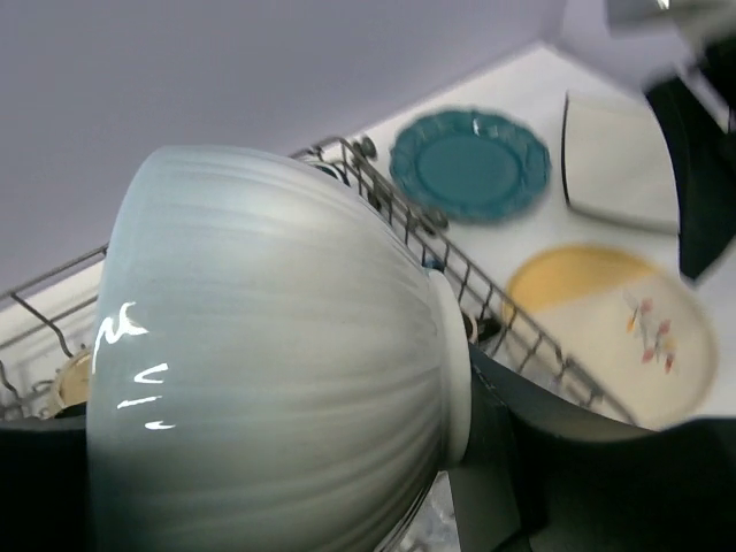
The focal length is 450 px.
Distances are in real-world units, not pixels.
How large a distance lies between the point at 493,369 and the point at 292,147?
55.3 cm

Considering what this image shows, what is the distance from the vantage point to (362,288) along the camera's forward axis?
0.257 ft

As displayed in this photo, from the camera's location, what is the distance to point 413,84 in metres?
0.649

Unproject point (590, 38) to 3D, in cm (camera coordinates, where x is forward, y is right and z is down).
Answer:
(72.5, 36.5, -39.2)

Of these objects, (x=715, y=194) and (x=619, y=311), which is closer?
(x=715, y=194)

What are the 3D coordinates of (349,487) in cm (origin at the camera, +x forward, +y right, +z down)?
(6.7, -0.3, 3.1)

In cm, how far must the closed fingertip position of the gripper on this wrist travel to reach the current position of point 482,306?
35.3

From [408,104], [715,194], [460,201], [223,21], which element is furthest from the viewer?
[408,104]

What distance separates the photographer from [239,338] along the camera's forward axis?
0.212 ft

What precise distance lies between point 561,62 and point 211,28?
56.0cm

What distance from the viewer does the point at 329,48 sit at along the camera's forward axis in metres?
0.524

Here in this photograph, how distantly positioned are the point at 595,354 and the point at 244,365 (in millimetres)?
456

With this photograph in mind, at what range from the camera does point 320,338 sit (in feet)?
0.230

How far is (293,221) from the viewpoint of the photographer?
7.8cm

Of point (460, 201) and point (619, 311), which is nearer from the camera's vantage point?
point (619, 311)

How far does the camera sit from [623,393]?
422mm

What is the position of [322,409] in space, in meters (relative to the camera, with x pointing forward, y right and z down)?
(0.067, -0.006, 0.019)

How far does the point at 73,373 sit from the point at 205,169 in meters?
0.382

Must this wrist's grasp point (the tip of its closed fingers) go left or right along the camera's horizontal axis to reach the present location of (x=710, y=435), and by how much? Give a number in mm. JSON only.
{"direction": "right", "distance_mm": 32}

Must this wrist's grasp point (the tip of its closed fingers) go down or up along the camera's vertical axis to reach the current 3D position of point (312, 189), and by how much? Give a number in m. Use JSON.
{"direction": "up", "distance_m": 0.035}

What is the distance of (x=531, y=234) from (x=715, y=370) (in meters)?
0.225

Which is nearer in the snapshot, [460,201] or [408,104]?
[460,201]

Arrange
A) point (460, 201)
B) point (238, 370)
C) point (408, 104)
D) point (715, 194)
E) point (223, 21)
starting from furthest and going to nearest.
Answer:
point (408, 104) > point (460, 201) > point (223, 21) > point (715, 194) > point (238, 370)

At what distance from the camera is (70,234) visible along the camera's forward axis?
490 mm

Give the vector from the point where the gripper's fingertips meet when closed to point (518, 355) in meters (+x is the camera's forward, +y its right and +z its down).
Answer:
(0.297, 0.157, 0.059)

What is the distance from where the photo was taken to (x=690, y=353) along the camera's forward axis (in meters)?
0.439

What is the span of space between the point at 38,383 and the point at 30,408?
0.085 feet
